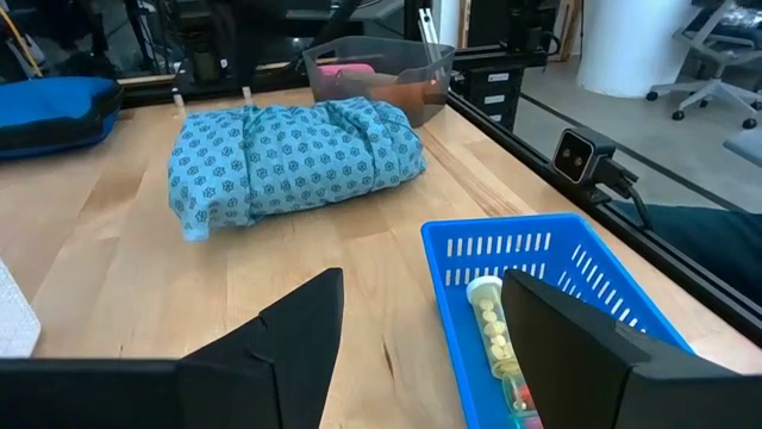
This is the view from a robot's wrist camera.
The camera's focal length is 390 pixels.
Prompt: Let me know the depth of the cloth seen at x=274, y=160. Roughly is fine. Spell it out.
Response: Thirty-six centimetres.

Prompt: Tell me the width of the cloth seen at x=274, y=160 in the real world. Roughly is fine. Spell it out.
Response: Eleven centimetres.

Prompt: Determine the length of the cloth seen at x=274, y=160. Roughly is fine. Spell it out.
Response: Twenty-four centimetres.

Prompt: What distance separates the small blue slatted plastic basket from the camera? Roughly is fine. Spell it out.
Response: Twenty-nine centimetres.

